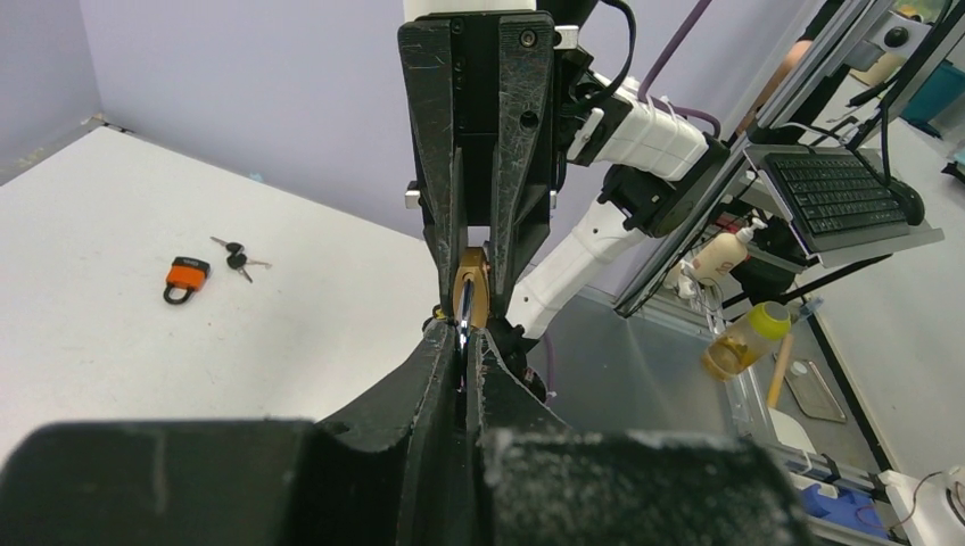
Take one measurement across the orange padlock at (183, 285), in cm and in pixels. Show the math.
Real size: about 6.7 cm
Opposite edges: (176, 304), (194, 258)
Size in pixels = sqrt((194 - 176)^2 + (304 - 258)^2) = 49 px
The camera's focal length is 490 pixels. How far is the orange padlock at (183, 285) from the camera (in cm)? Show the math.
Depth = focal length * real size / size in pixels = 490 * 6.7 / 49 = 67.0 cm
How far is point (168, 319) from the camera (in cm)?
64.7
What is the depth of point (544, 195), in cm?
23.9
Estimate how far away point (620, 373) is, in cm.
85.4
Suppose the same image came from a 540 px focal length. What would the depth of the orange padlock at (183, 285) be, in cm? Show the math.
Depth = focal length * real size / size in pixels = 540 * 6.7 / 49 = 73.8 cm
